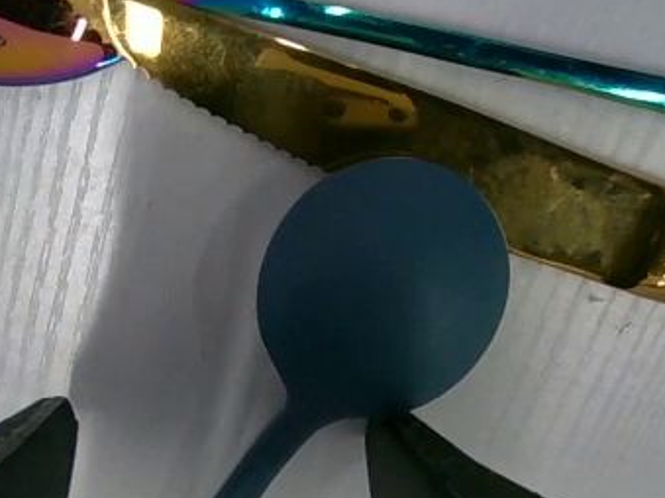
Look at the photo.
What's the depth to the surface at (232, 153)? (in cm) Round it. Approx. 13 cm.
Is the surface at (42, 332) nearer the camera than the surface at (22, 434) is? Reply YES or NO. NO.
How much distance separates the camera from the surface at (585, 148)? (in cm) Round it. Approx. 13 cm.
